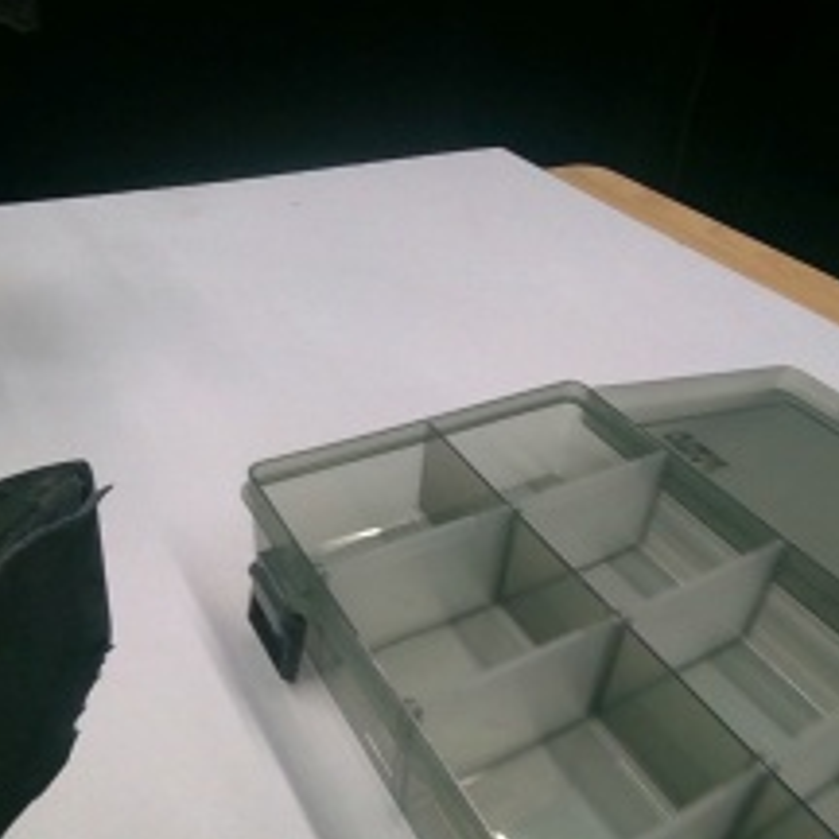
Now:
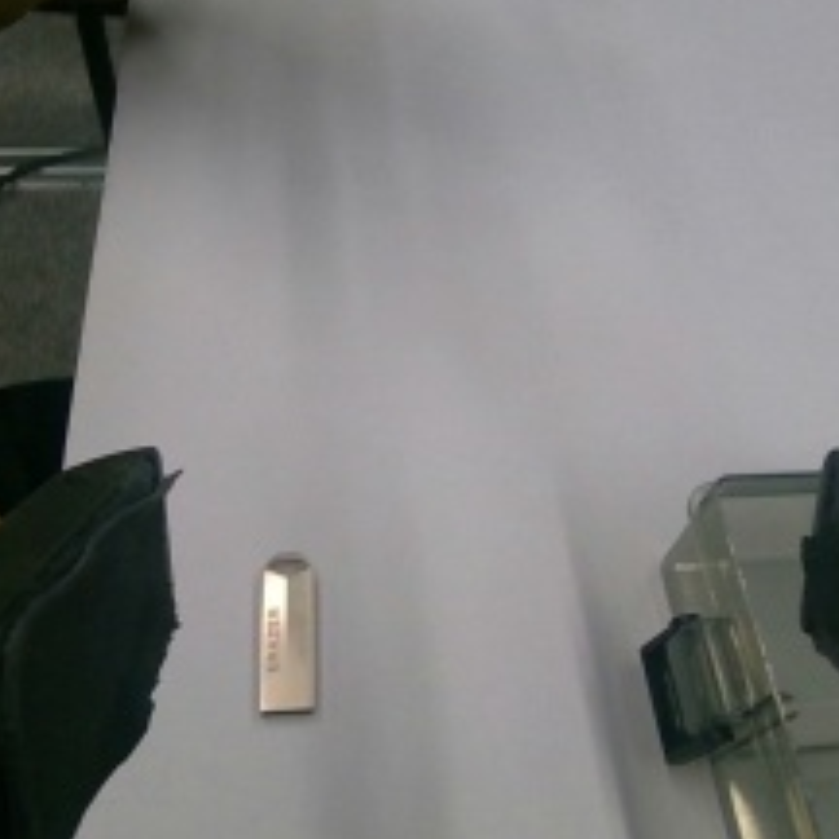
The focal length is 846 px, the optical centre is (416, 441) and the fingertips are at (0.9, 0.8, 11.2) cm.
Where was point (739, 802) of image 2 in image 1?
[334, 676]
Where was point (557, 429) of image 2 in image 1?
[161, 510]
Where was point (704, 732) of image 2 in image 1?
[286, 626]
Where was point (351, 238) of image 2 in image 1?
out of view
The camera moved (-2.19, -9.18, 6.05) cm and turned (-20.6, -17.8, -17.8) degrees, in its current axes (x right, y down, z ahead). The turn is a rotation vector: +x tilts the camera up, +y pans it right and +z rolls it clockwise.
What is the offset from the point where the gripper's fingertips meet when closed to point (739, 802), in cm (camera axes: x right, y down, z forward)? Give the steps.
Same point in image 1: (334, 676)
Lens distortion: small
Without the rotation = (334, 676) rotated by (20.6, 17.8, 17.8) degrees = (577, 375)
Parallax in y = 375 - 802 = -427 px
Pixels from centre = 375 - 441 = -66 px
Depth = (focal length · move down - pixels from centre · move ahead) / parallax = (846 · (-9.18) - (-66) · 6.05) / (-427) = (-7766.28 - (-399.3)) / (-427) = -7366.98 / (-427) = 17.3 cm
Right of the camera = (x - centre x) · depth / focal length = (739 - 416) · 17.3 / 846 = 6.6 cm
Down from the camera = (y - centre y) · depth / focal length = (802 - 441) · 17.3 / 846 = 7.4 cm
From the fingertips = (right, down, depth) - fingertips = (6.6, 7.4, 17.3) - (0.9, 0.8, 11.2) = (5.7, 6.6, 6.1) cm
Would the fingertips close on that exact spot? no
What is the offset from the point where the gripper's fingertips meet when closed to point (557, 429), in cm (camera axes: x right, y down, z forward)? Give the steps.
Same point in image 1: (161, 510)
Lens distortion: small
Without the rotation = (161, 510) rotated by (20.6, 17.8, 17.8) degrees = (464, 164)
Parallax in y = 164 - 429 = -265 px
Pixels from centre = 164 - 441 = -277 px
Depth = (focal length · move down - pixels from centre · move ahead) / parallax = (846 · (-9.18) - (-277) · 6.05) / (-265) = (-7766.28 - (-1675.85)) / (-265) = -6090.43 / (-265) = 23.0 cm
Right of the camera = (x - centre x) · depth / focal length = (557 - 416) · 23.0 / 846 = 3.8 cm
Down from the camera = (y - centre y) · depth / focal length = (429 - 441) · 23.0 / 846 = -0.3 cm
From the fingertips = (right, down, depth) - fingertips = (3.8, -0.3, 23.0) - (0.9, 0.8, 11.2) = (2.9, -1.1, 11.8) cm
Would the fingertips close on that exact spot? no
